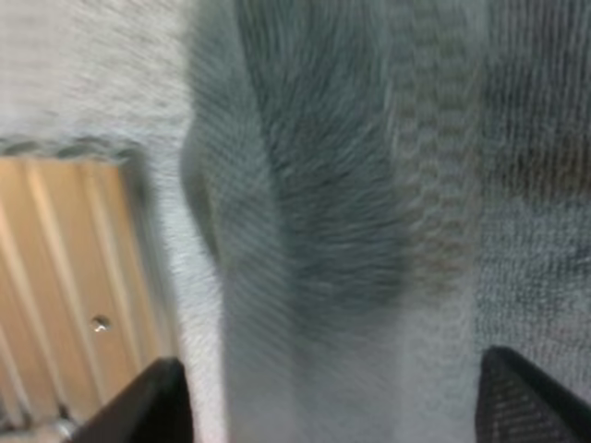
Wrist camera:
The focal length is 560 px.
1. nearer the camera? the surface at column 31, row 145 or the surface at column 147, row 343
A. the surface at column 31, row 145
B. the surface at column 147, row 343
A
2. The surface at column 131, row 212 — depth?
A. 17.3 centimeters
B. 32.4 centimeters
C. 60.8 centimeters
A
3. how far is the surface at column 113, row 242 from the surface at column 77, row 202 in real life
1.6 centimeters
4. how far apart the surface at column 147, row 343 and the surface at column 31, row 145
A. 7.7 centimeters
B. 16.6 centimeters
A
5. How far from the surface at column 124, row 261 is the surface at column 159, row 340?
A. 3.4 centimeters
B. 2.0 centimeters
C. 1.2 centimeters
A
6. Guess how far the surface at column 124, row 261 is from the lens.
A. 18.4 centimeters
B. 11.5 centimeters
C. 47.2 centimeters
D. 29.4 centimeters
A
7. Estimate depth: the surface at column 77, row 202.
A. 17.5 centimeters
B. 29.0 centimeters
A
